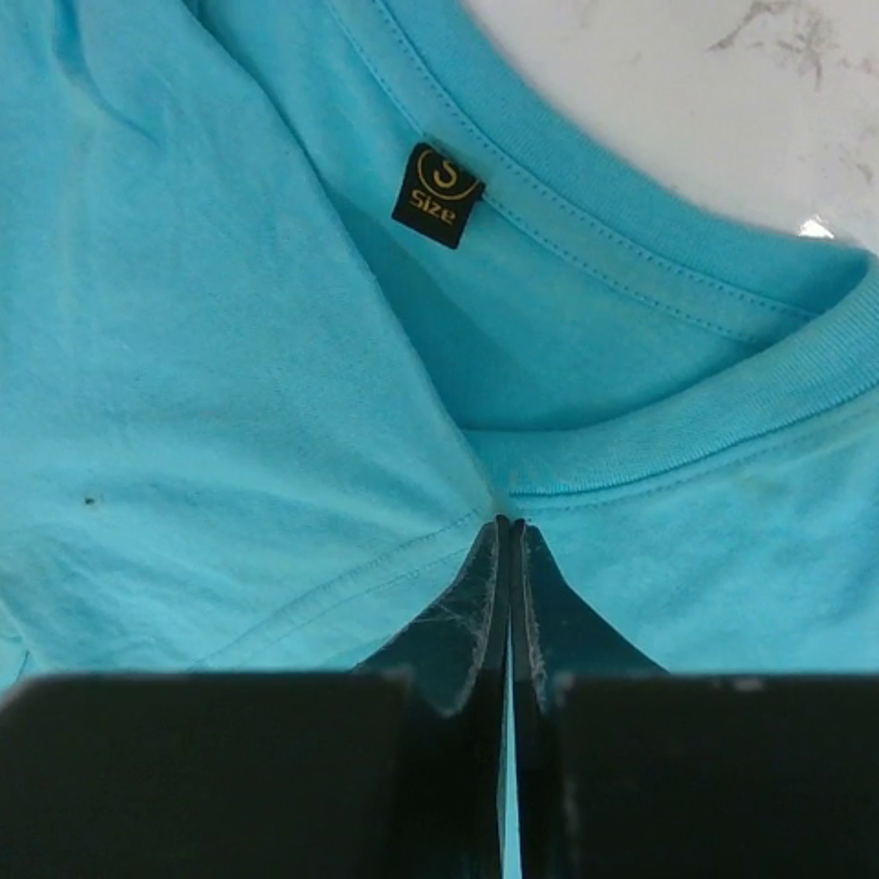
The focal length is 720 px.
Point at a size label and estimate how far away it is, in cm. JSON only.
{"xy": [436, 193], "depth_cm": 14.7}
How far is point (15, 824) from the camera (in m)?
0.030
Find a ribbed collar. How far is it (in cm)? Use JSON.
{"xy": [707, 422], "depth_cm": 15.8}
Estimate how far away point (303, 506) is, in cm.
18.7
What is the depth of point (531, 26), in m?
0.139
